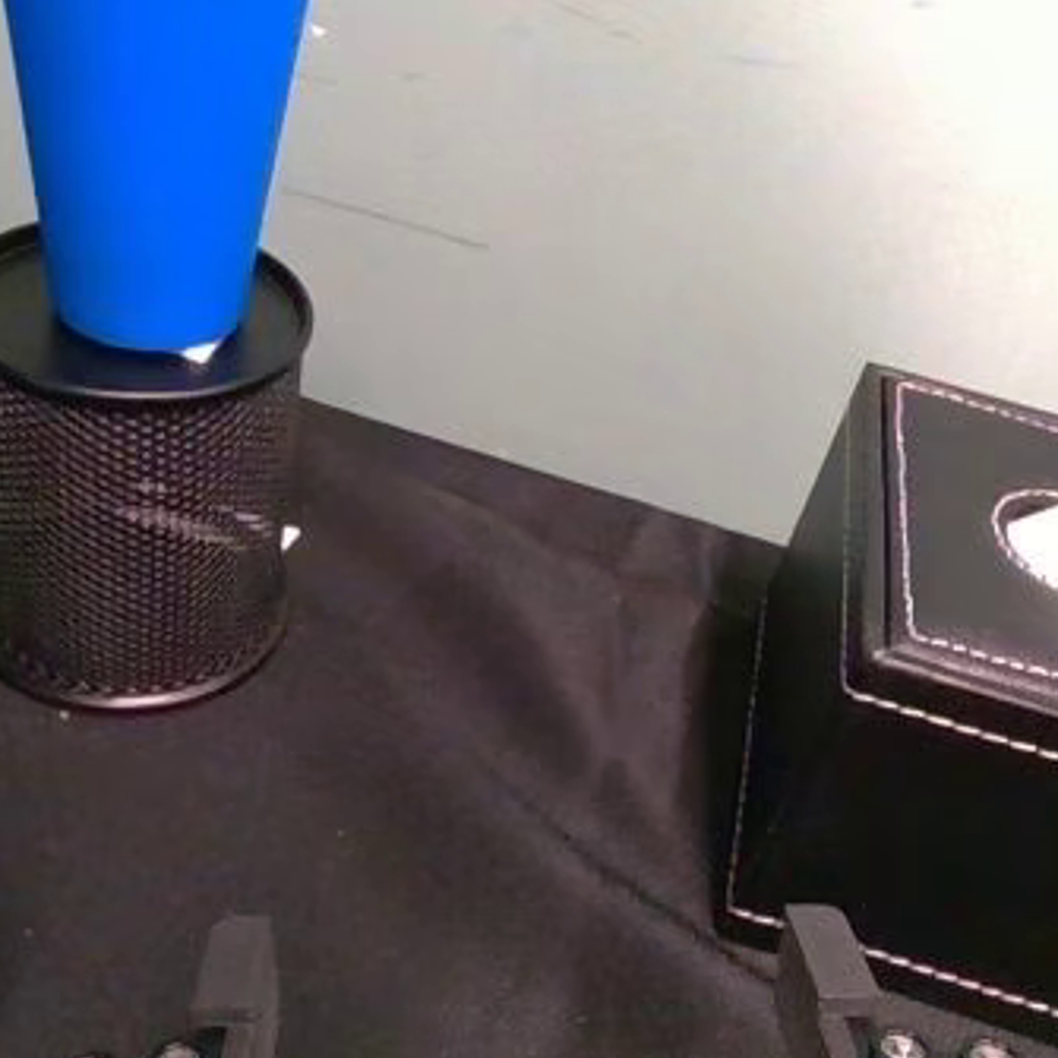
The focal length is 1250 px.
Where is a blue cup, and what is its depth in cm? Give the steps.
Pixel: (156, 14)
Edges: (21, 100), (275, 151)
Size in the image = sqrt((275 - 21)^2 + (151 - 100)^2) = 259 px
True size: about 5.1 cm
Distance from the camera = focal length * true size / size in the image = 1250 * 5.1 / 259 = 24.6 cm
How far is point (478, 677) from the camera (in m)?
0.351
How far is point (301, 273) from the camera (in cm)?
73.3
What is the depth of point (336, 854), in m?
0.298
